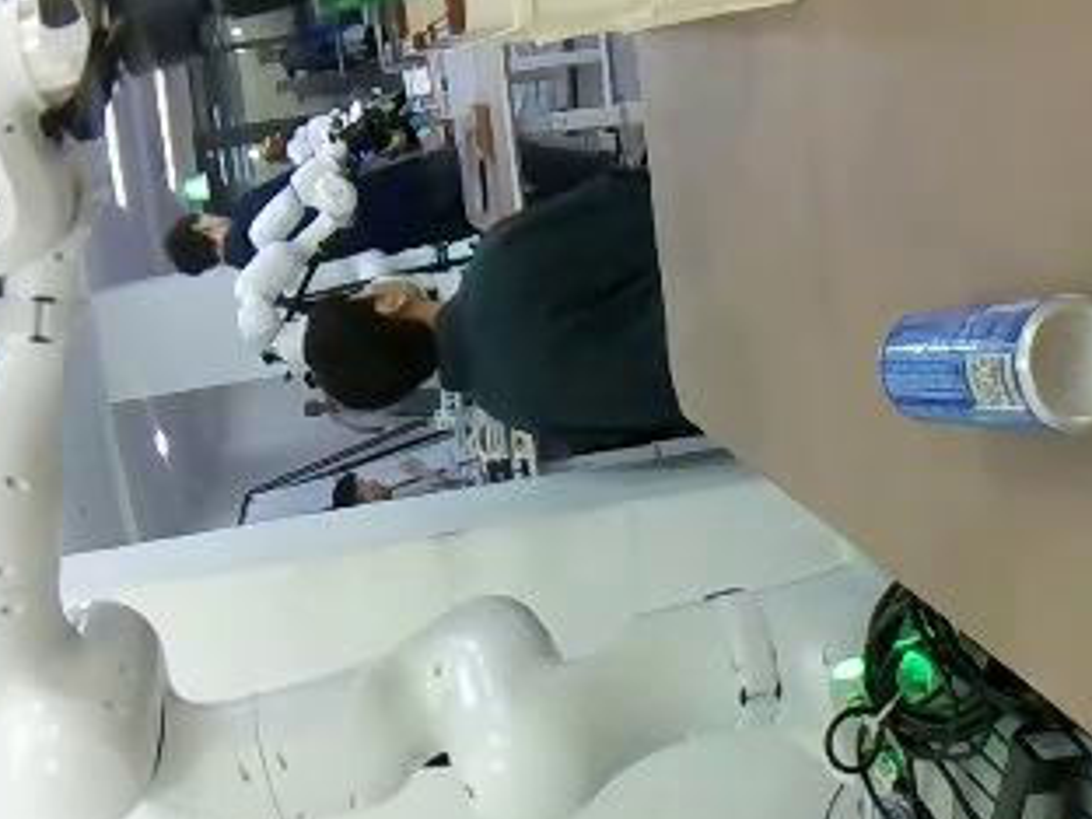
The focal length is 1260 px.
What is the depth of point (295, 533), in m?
1.924
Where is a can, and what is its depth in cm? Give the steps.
Pixel: (1048, 362)
Endpoints: (1008, 302), (1008, 425)
Size in the image = 425 - 302 = 123 px
Physical size: about 4.7 cm
Distance from the camera = focal length * physical size / size in the image = 1260 * 4.7 / 123 = 48.1 cm
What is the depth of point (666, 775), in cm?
217.0
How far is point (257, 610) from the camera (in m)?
1.837
